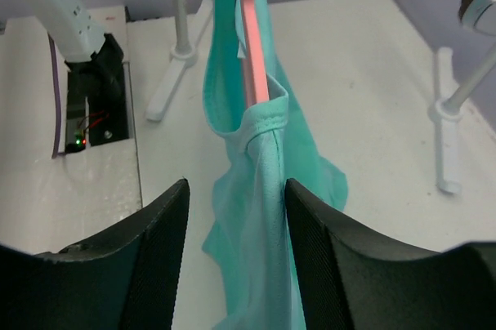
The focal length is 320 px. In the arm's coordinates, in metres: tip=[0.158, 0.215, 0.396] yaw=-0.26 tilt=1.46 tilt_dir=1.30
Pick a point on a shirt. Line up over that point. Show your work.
Shirt: at (261, 183)
Spot straight below the gripper: (228, 293)
Error right in the picture ≈ 0.011 m
Error up in the picture ≈ -0.002 m
Picture right, in the arm's axes = (cos(yaw), sin(yaw)) = (cos(-0.26), sin(-0.26)) = (0.966, -0.257)
Picture up, in the arm's axes = (-sin(yaw), cos(yaw)) = (0.257, 0.966)
Move = error right × picture right + error up × picture up = 0.011 × (0.966, -0.257) + (-0.002) × (0.257, 0.966) = (0.010, -0.005) m
Target = tip + move = (0.158, 0.215) + (0.010, -0.005) = (0.168, 0.210) m
Length of the move = √(0.010² + (-0.005)²) = 0.011 m
Lined up already (within 0.02 m)? 0.011 < 0.02, so yes
